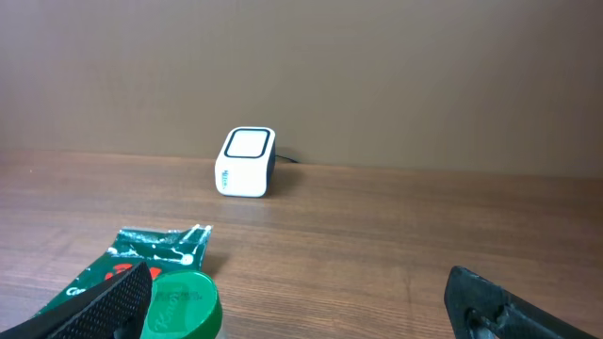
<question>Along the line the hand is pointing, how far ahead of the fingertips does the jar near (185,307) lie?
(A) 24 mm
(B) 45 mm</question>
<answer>(B) 45 mm</answer>
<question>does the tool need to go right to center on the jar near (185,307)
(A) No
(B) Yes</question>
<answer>(A) No</answer>
